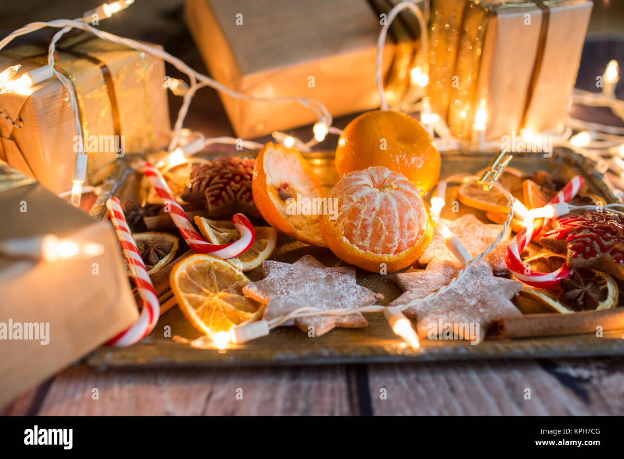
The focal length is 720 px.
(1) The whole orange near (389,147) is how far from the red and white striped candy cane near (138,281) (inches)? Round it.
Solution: 6
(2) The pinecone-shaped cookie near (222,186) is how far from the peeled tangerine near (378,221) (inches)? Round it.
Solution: 4
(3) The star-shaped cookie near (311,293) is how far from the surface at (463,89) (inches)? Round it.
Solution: 9
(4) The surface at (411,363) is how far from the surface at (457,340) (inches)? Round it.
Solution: 1
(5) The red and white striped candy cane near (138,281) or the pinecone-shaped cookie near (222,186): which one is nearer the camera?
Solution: red and white striped candy cane
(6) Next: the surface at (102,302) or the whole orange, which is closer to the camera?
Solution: surface at (102,302)
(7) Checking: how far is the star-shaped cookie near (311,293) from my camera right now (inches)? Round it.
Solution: 14
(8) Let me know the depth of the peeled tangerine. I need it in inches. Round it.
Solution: 14
